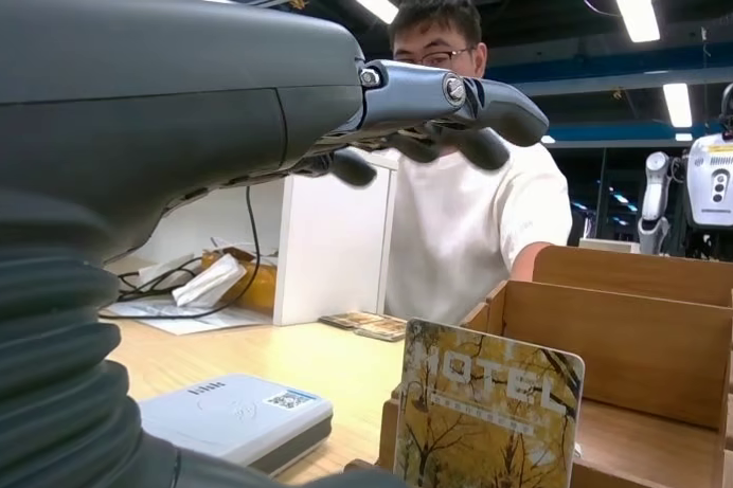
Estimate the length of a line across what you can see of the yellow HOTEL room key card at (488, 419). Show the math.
True size: about 5.0 cm
Endpoints: (398, 408), (576, 431)
Apparent size = sqrt((576 - 398)^2 + (431 - 408)^2) = 179 px
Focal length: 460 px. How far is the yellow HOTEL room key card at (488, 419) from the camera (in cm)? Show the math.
Depth = focal length * true size / apparent size = 460 * 5.0 / 179 = 12.8 cm
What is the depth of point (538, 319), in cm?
21.2
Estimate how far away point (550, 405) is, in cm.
11.2
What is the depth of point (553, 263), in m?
0.237
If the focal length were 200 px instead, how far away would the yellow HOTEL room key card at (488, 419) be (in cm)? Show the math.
Depth = focal length * true size / apparent size = 200 * 5.0 / 179 = 5.6 cm
